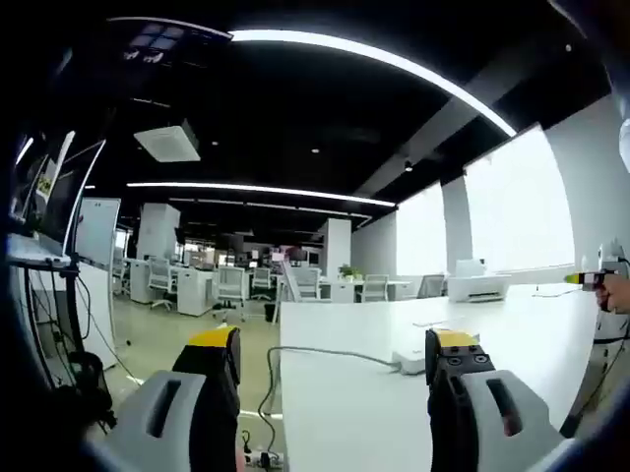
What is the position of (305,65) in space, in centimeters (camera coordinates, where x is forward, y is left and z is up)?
(154.8, 23.7, 170.5)

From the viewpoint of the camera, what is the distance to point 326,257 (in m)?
6.09

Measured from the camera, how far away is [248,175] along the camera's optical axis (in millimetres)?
3941

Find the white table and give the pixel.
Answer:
(374, 414)

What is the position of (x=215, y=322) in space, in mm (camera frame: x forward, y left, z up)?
(2665, 1779, -1355)

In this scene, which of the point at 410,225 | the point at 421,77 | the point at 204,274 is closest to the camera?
the point at 421,77

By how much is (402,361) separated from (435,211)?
3.97 metres

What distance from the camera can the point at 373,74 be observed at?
161.9cm

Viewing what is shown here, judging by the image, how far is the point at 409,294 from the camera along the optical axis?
390.2 cm

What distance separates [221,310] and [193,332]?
1.21 m

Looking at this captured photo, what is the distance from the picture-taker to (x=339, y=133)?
267.9 cm

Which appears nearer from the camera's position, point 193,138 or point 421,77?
point 421,77

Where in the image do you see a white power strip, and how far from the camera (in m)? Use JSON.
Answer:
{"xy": [409, 361], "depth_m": 0.284}

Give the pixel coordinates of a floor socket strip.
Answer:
[261, 458]

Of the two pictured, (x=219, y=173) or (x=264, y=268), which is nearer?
(x=219, y=173)

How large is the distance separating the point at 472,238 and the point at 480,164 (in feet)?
3.98

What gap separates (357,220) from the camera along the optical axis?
6673 mm

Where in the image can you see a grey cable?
(325, 351)

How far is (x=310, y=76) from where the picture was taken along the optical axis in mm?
1696

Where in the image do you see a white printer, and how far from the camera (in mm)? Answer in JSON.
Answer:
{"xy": [478, 287], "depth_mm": 984}

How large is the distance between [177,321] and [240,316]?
1.26 m

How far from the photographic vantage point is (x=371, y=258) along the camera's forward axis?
20.516ft
